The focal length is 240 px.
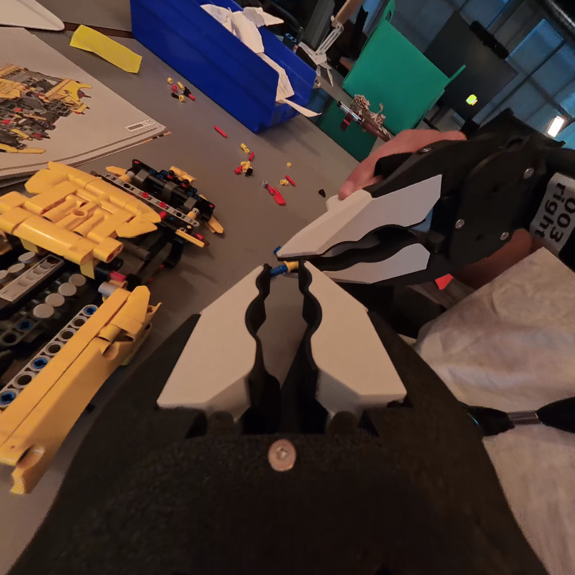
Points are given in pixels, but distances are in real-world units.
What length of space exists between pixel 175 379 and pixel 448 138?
0.218 meters

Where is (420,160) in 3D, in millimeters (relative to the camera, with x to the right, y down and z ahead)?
(70, -67, 126)

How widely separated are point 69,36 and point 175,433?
0.553m

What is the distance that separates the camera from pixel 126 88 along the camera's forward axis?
0.337 metres

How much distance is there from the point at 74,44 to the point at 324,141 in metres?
0.491

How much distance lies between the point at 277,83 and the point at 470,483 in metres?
0.493

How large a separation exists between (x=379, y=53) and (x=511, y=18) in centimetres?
608.9

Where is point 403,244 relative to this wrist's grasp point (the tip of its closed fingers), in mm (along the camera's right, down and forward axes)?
(75, -14, 3)

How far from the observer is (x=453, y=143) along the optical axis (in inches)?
4.94

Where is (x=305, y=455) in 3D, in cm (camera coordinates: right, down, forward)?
(0.4, 3.5, 5.0)

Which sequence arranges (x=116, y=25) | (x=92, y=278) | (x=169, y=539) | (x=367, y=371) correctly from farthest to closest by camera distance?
1. (x=116, y=25)
2. (x=92, y=278)
3. (x=367, y=371)
4. (x=169, y=539)

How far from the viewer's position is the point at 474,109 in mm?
4766

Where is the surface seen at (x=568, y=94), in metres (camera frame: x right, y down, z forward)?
(5.260, -3.610, 4.519)

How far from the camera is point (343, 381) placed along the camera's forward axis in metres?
0.068

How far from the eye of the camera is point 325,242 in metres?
0.143

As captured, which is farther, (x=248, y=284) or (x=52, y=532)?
(x=248, y=284)

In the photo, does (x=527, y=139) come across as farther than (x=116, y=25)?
No

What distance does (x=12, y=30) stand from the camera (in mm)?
287

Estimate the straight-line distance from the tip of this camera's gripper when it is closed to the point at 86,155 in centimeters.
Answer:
25.1

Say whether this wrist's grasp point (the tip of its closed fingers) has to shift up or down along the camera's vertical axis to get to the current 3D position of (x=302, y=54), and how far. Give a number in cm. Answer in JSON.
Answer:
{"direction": "up", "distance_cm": 81.4}

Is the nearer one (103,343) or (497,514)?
(497,514)

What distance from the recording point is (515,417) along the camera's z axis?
0.181 meters

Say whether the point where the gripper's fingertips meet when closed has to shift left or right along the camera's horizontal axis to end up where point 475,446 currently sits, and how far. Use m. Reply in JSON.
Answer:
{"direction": "right", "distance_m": 0.043}

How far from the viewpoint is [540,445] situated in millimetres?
153

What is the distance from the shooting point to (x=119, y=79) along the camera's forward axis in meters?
0.340

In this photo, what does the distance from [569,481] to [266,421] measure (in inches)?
7.17

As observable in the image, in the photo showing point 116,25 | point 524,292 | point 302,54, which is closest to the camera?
point 524,292
